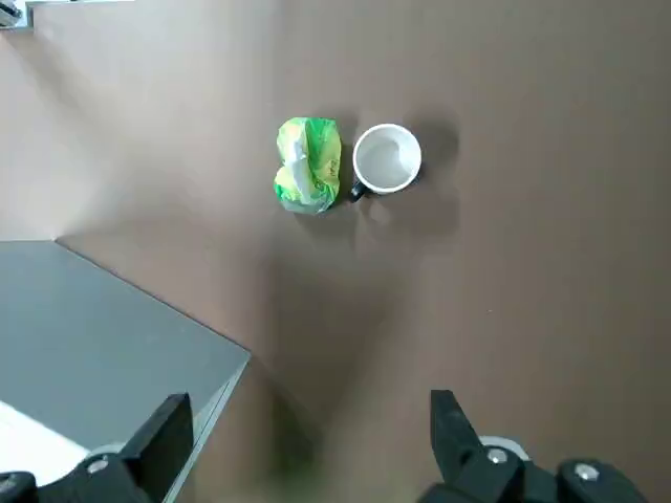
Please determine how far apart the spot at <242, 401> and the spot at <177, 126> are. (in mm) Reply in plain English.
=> 475 millimetres or so.
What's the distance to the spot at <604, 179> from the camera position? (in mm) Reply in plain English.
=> Depth: 632 millimetres.
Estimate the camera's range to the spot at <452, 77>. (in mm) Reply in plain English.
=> The spot at <452, 77> sits about 638 millimetres away.
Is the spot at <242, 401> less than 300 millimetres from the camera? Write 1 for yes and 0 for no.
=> 0
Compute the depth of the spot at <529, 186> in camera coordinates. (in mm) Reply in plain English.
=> Looks like 640 millimetres.
